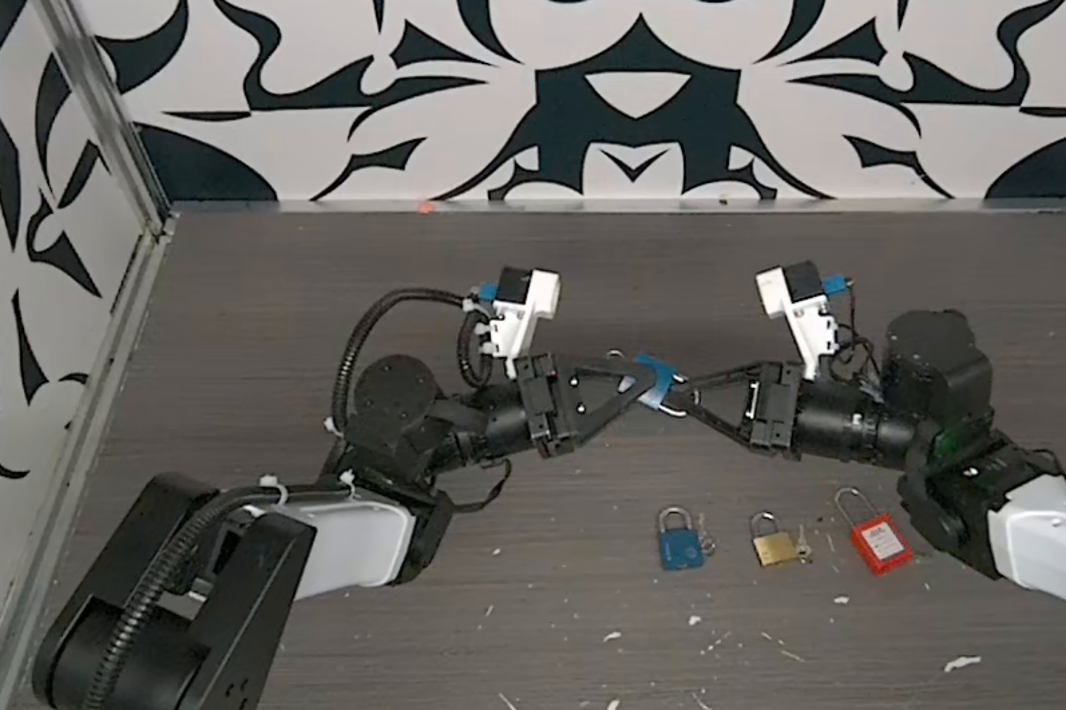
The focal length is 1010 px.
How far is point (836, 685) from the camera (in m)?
0.884
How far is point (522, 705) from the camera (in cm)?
86.6
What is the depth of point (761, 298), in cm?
76.4
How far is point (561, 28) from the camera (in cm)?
110.0
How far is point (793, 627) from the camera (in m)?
0.919
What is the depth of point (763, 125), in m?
1.197
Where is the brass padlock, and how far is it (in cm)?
(772, 544), 96.5 cm
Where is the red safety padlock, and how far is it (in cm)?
(879, 554), 93.6 cm
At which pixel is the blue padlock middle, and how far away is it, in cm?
(682, 547), 95.0 cm
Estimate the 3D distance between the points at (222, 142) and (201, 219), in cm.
11.7
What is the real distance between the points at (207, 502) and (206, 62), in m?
0.728
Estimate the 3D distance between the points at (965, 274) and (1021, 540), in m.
0.670
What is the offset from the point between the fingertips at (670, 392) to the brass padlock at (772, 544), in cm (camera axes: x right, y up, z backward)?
11.1, -15.9, -18.3
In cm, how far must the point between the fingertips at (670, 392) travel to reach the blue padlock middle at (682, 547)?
23.3
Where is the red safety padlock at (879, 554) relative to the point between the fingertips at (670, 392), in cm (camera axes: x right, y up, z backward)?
20.5, -16.1, -15.4
